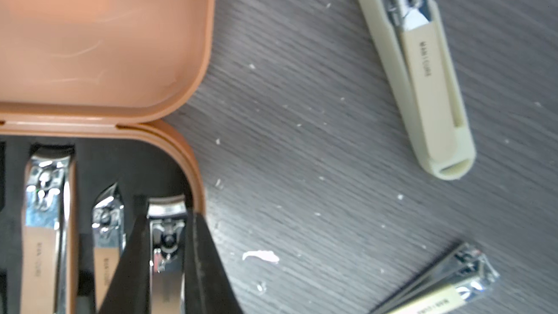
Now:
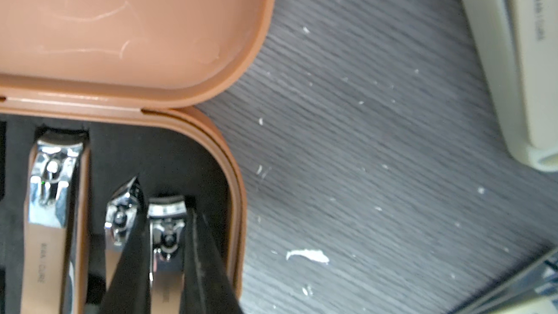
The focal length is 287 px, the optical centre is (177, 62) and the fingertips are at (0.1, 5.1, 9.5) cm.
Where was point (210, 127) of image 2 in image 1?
[176, 138]
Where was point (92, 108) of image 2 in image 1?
[76, 127]
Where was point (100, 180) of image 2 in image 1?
[85, 187]
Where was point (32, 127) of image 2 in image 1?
[27, 145]
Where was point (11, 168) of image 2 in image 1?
[10, 181]
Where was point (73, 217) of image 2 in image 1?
[63, 219]
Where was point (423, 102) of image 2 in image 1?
[349, 124]
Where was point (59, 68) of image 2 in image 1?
[47, 95]
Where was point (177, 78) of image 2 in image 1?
[143, 98]
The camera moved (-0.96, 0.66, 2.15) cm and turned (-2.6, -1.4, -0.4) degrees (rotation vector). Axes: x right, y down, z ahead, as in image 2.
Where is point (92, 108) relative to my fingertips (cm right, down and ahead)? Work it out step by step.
Match in image 1: (76, 127)
Lens distortion: small, but non-square pixels can throw off triangulation
Depth by eye ≈ 8.2 cm
Right of the camera = (x − centre x) × depth / focal length = (92 − 177) × 8.2 / 287 = -2.4 cm
Down from the camera = (y − centre y) × depth / focal length = (108 − 62) × 8.2 / 287 = 1.3 cm
Offset = (right, down, depth) − fingertips = (-2.4, 1.3, 8.2) − (0.1, 5.1, 9.5) = (-2.5, -3.8, -1.3) cm
If I closed now, would that point be between the fingertips? no
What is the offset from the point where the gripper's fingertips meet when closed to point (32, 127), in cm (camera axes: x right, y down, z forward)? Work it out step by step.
Match in image 1: (27, 145)
Lens distortion: small
With the camera's turn undone = (27, 145) rotated by (2.6, 1.4, 0.4) degrees = (37, 129)
Shift in x = 37 − 32 = 5 px, too small to triangulate
Depth by eye ≈ 8.8 cm
Right of the camera = (x − centre x) × depth / focal length = (32 − 177) × 8.8 / 287 = -4.4 cm
Down from the camera = (y − centre y) × depth / focal length = (127 − 62) × 8.8 / 287 = 2.0 cm
Offset = (right, down, depth) − fingertips = (-4.4, 2.0, 8.8) − (0.1, 5.1, 9.5) = (-4.5, -3.1, -0.7) cm
If I closed now, would that point be between the fingertips? no
